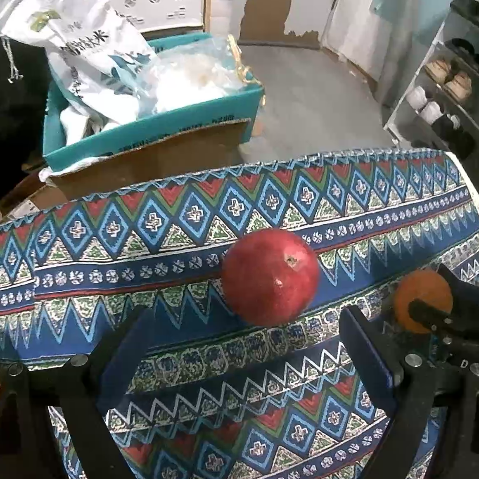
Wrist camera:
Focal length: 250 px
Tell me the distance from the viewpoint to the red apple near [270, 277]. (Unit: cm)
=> 15.2 centimeters
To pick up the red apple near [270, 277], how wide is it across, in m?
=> 0.069 meters
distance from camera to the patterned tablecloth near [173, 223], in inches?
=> 8.3 inches
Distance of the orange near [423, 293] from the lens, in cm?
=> 18.3 centimeters
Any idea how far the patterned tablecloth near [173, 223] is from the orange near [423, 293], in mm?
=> 232 millimeters
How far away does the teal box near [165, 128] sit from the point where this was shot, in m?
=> 0.327 meters
